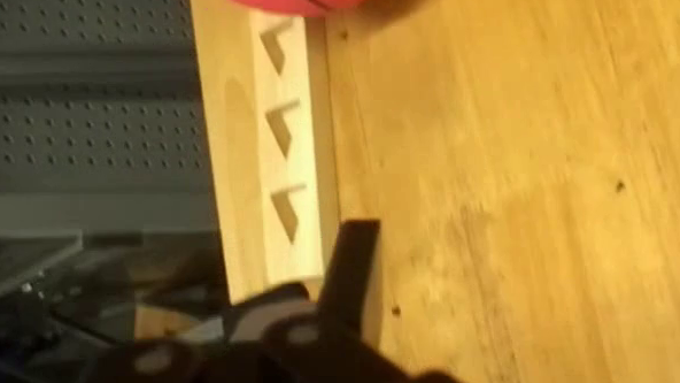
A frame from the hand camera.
The photo places pixel (x=649, y=249) at a depth of twelve inches.
The photo places the slotted wooden strip located at (x=291, y=139) at a depth of nineteen inches.
The photo places pixel (x=101, y=259) at a depth of fifty-one inches.
The photo places pixel (x=531, y=259) at a depth of fourteen inches.
The photo places pixel (x=635, y=303) at a depth of twelve inches.
